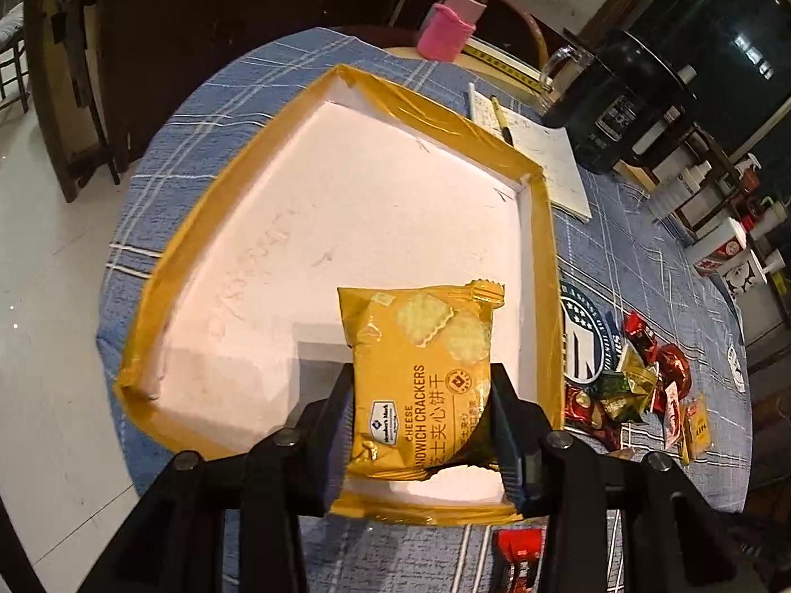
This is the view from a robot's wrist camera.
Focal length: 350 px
What would you say the width of the yellow cracker packet seen at <420, 345> is? Measure in millimetres. A rough figure will do. 43mm
What's the distance between the yellow cracker packet seen at <420, 345> and the black kettle seen at <621, 95>? Measure in millimetres. A rough figure will do. 508mm
Find the depth of the yellow cracker packet seen at <420, 345>. Measure in millimetres. A rough figure will do. 113mm
